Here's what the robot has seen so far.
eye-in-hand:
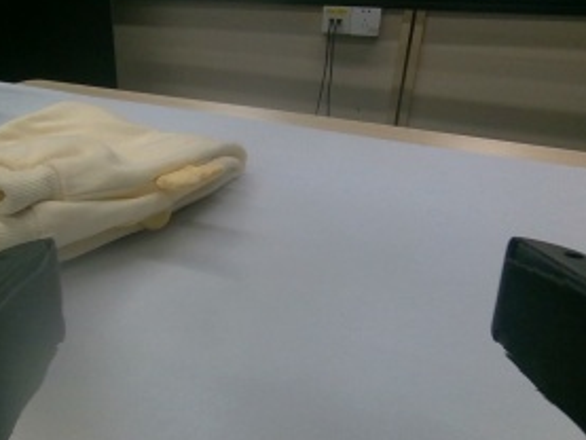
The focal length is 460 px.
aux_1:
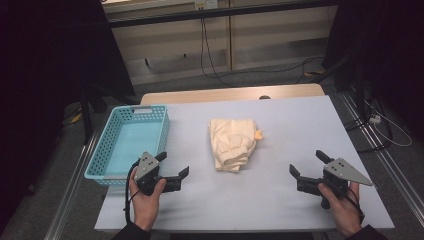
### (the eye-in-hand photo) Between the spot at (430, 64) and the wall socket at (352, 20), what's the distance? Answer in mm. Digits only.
268

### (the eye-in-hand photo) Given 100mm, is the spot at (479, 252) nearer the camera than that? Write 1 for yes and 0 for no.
0

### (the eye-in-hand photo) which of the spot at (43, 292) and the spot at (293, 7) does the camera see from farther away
spot at (293, 7)

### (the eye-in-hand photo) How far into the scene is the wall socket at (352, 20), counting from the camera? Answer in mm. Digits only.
1392

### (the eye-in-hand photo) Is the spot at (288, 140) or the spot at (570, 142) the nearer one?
spot at (288, 140)

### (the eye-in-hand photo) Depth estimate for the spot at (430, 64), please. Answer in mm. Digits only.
1428

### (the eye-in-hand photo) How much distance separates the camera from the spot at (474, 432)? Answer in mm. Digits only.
171

